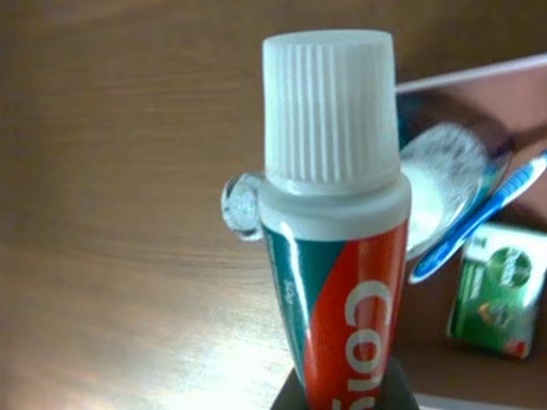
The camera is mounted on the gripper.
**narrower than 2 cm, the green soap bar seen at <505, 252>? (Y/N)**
N.

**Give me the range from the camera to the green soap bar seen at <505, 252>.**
I'd estimate 30.7 cm.

